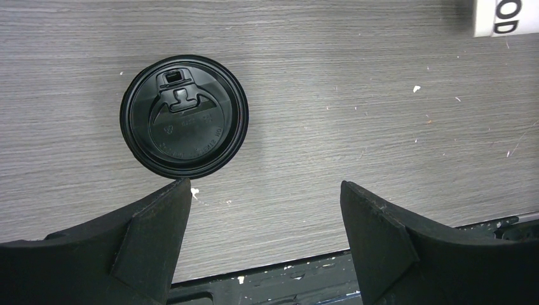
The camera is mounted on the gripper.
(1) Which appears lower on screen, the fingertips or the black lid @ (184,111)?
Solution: the fingertips
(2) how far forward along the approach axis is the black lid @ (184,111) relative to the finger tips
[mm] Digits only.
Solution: 75
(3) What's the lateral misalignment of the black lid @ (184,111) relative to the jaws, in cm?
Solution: left by 6.1
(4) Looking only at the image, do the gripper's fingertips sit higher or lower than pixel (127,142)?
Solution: lower
